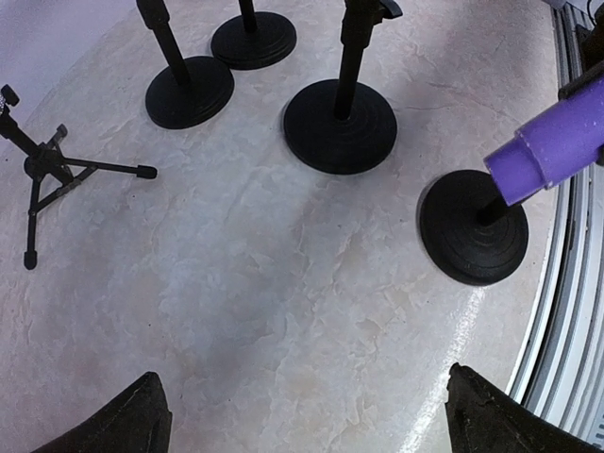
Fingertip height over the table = 17.0 cm.
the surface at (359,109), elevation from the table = 1.9 cm.
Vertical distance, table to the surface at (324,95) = 1.8 cm.
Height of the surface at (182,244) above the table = 0.0 cm.
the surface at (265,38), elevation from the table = 1.7 cm.
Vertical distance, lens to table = 27.6 cm.
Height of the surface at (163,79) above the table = 1.8 cm.
